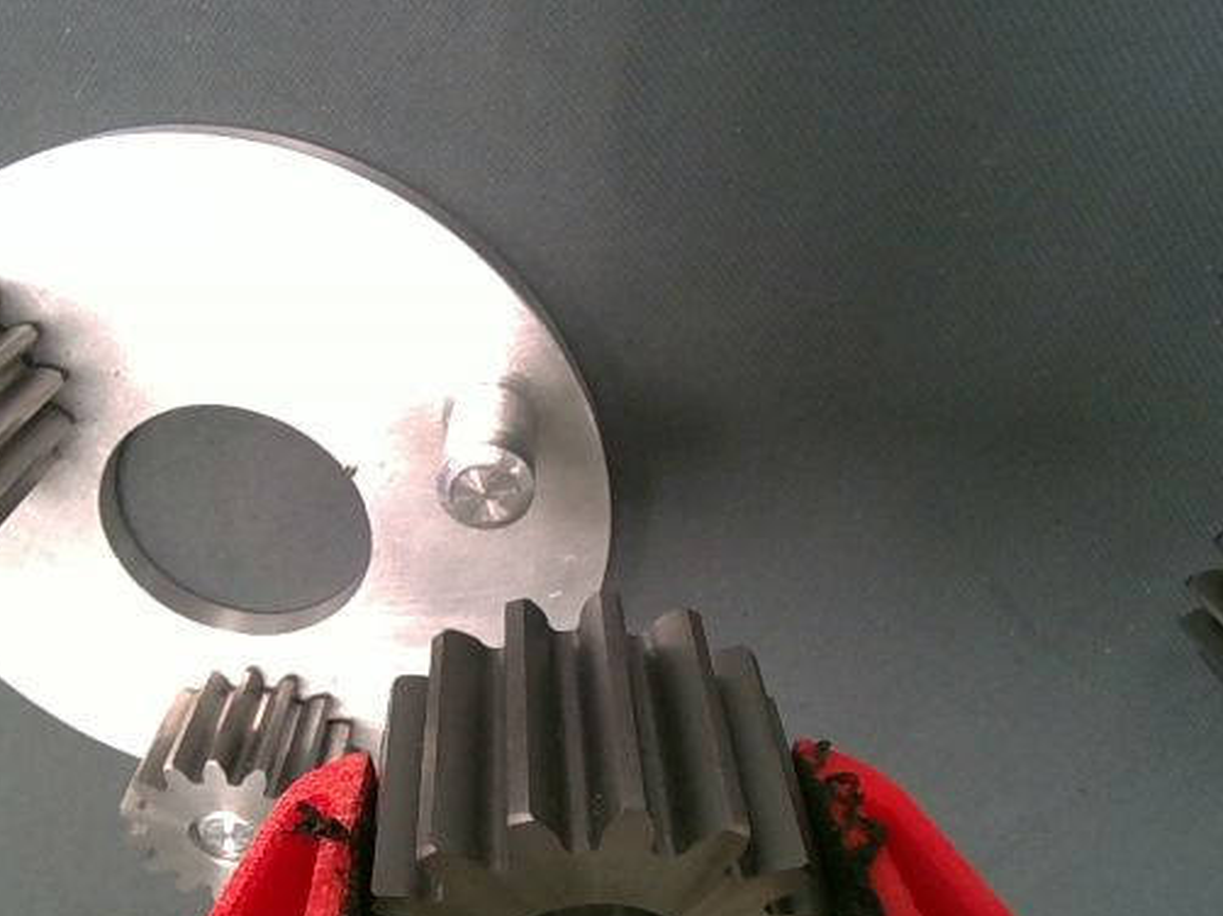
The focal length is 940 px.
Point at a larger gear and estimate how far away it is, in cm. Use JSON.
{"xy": [593, 861], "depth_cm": 7.6}
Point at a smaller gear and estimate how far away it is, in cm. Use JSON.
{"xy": [230, 746], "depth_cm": 17.3}
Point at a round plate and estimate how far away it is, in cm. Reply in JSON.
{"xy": [191, 264], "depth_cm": 14.1}
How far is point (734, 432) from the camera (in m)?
0.16
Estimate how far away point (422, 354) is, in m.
0.15
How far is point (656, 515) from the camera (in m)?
0.17
